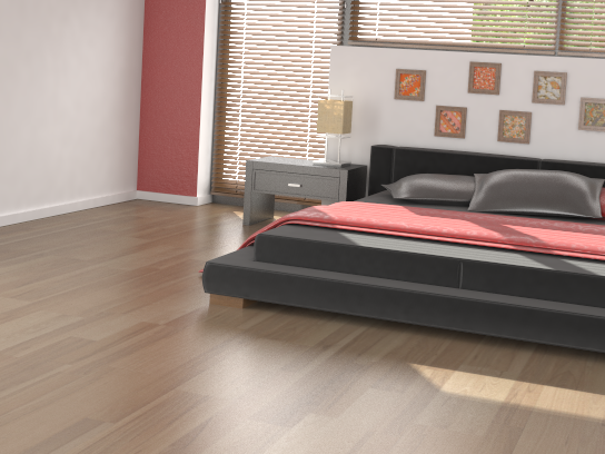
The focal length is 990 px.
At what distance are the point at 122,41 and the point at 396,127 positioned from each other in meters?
2.05

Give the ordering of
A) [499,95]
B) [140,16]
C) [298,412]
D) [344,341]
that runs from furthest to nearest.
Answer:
[140,16]
[499,95]
[344,341]
[298,412]

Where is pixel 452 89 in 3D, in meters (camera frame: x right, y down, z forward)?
(0.96, -0.88, 6.27)

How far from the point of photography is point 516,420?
10.2ft

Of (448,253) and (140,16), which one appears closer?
(448,253)

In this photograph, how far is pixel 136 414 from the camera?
3.00m

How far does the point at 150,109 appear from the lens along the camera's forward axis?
7.22m

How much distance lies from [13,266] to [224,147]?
2.62 m

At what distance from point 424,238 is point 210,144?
3.20 m

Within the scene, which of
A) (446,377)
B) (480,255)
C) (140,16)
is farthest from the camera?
(140,16)

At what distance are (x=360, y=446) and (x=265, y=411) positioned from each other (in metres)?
0.37

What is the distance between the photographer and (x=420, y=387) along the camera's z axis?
3.38 m

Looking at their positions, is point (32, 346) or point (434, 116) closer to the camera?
point (32, 346)

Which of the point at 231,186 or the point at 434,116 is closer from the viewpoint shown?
the point at 434,116

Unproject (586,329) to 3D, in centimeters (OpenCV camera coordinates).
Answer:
(107, 39, 374)

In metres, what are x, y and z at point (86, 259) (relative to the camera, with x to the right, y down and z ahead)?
(-1.11, 0.17, 5.12)

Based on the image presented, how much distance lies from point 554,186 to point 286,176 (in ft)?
5.74

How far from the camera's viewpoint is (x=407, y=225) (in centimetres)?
452

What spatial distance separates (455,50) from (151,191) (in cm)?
245

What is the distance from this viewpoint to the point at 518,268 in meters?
3.97

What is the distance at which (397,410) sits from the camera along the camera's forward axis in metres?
3.15

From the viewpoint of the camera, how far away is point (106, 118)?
6.84 m

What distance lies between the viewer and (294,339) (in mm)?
3869
